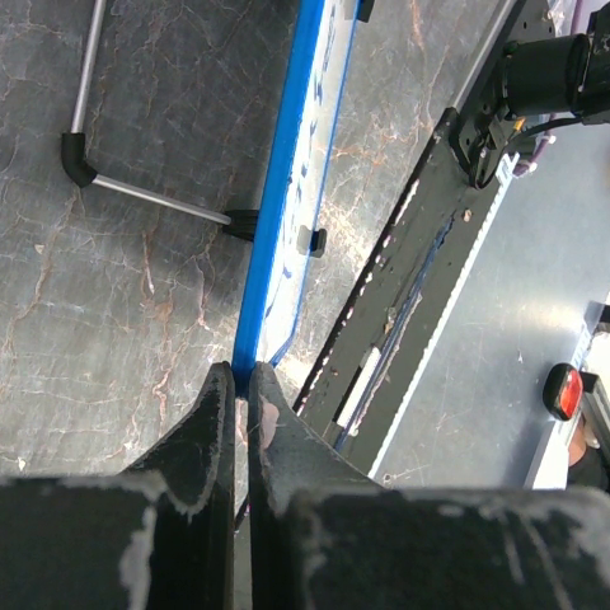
how far ahead along the gripper direction is the blue-edged white whiteboard @ (322,31)

approx. 0.059 metres

What lateral correction lines the TCP up with the blue-edged white whiteboard @ (322,31)?

0.020 metres to the right

